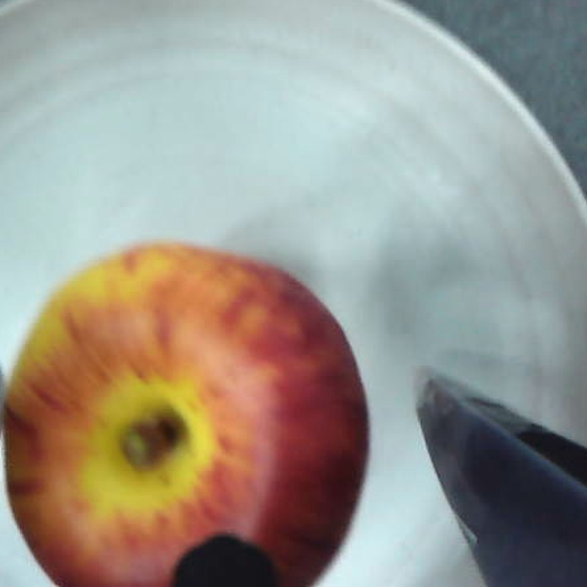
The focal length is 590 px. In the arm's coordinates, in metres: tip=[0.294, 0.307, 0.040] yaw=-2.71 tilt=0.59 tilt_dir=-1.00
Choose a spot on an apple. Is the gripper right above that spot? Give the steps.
Apple: at (185, 410)
Where the gripper would land: (214, 383)
Offset right in the picture ≈ -0.001 m
Offset up in the picture ≈ -0.005 m
Picture right, in the arm's axes = (cos(yaw), sin(yaw)) = (cos(-2.71), sin(-2.71)) = (-0.908, -0.418)
Picture up, in the arm's axes = (-sin(yaw), cos(yaw)) = (0.418, -0.908)
Move = offset right × picture right + offset up × picture up = -0.001 × (-0.908, -0.418) + (-0.005) × (0.418, -0.908) = (-0.001, 0.005) m
New position = tip + move = (0.294, 0.307) + (-0.001, 0.005) = (0.293, 0.312) m
Length of the move = √((-0.001)² + 0.005²) = 0.005 m
Lined up (within 0.02 m)? 0.005 < 0.02, so yes
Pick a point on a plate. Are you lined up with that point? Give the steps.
Plate: at (244, 125)
Where the gripper would land: (214, 383)
Offset right in the picture ≈ 0.005 m
Offset up in the picture ≈ 0.074 m
Picture right, in the arm's axes = (cos(yaw), sin(yaw)) = (cos(-2.71), sin(-2.71)) = (-0.908, -0.418)
Picture up, in the arm's axes = (-sin(yaw), cos(yaw)) = (0.418, -0.908)
Move = offset right × picture right + offset up × picture up = 0.005 × (-0.908, -0.418) + 0.074 × (0.418, -0.908) = (0.026, -0.069) m
New position = tip + move = (0.294, 0.307) + (0.026, -0.069) = (0.320, 0.238) m
Length of the move = √(0.026² + (-0.069)²) = 0.074 m
Lined up (within 0.02 m)? 0.074 ≥ 0.02, so no
